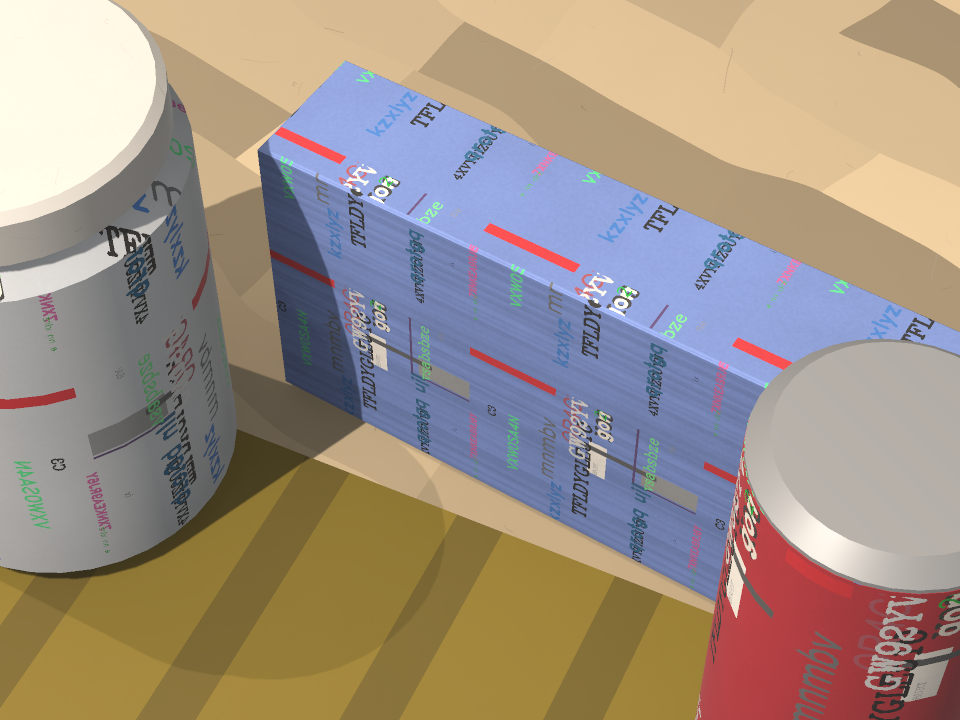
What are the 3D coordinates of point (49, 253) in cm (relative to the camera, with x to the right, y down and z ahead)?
(-8.5, -2.1, 39.3)

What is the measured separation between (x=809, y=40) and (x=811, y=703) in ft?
0.956

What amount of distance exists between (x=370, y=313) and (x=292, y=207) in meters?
0.032

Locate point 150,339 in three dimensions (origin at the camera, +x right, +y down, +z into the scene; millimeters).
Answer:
(-71, -4, 426)

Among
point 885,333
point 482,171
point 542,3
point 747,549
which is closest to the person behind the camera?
point 747,549

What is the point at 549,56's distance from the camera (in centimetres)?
59.4

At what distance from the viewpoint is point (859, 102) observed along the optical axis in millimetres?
582

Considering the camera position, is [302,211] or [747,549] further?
[302,211]

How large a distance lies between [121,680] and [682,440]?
0.465 ft

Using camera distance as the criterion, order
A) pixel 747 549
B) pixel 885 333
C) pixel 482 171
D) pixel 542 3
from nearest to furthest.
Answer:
1. pixel 747 549
2. pixel 885 333
3. pixel 482 171
4. pixel 542 3

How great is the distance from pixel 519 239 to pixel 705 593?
0.102 m

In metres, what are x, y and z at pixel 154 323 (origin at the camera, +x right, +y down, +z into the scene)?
(-0.069, -0.008, 0.424)

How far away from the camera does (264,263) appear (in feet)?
1.778

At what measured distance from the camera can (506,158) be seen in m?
0.445

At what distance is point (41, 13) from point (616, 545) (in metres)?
0.182

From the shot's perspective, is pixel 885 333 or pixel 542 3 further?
pixel 542 3

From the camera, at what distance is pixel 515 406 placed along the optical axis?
462mm

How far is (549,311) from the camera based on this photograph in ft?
1.406

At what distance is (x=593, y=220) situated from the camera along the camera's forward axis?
43.4 cm

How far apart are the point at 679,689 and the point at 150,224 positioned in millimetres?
162

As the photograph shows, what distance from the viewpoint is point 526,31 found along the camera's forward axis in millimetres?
601

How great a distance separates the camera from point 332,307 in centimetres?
47.7
